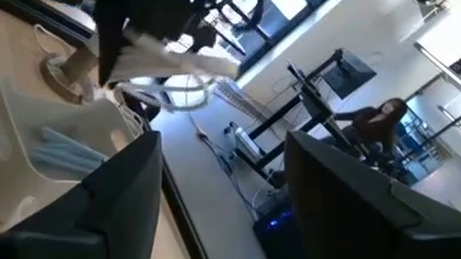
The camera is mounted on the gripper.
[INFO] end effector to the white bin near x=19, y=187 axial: 8.2 inches
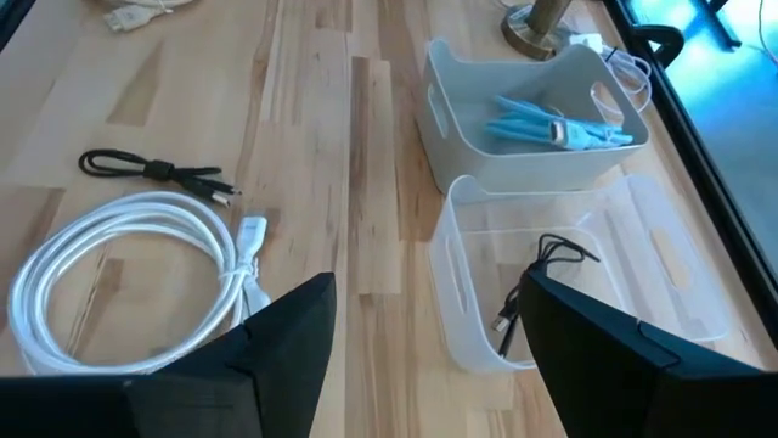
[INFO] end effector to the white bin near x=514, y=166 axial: 8.7 inches
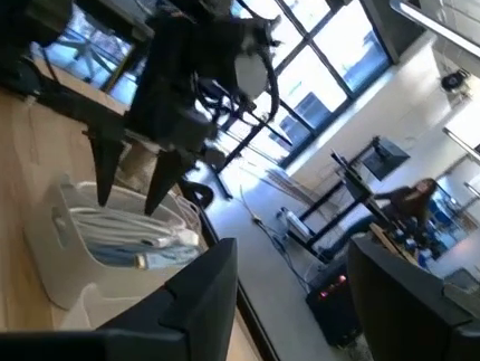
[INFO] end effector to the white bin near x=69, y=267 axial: 8.3 inches
